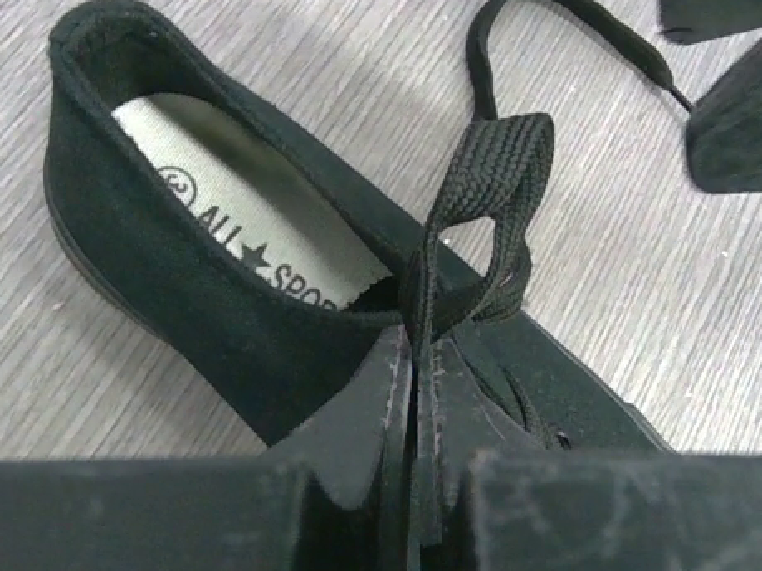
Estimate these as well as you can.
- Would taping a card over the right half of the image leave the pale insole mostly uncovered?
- Yes.
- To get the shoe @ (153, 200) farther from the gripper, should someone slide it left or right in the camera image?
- Left.
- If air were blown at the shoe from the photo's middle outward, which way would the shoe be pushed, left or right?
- Left.
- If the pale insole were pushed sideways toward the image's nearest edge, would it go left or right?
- Left.
